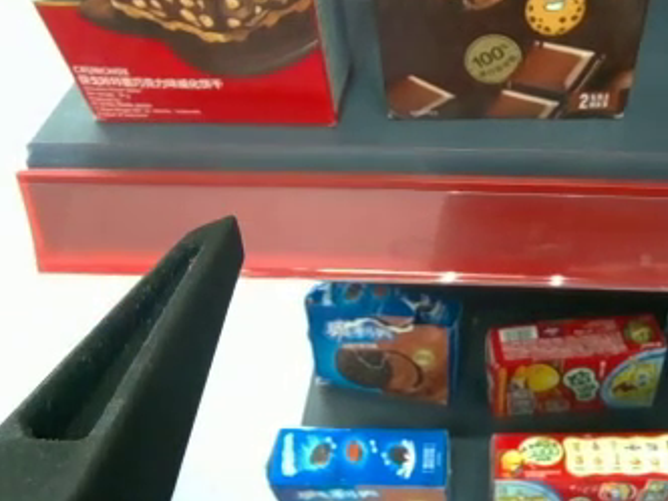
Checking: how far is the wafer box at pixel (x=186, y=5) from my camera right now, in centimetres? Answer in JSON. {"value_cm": 23.0}
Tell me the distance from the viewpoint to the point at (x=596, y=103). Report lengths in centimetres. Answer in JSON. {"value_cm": 23.2}
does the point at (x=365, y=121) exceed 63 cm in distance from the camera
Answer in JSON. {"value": false}
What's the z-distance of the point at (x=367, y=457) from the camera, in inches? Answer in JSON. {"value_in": 19.1}
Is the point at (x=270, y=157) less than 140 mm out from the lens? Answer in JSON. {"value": false}
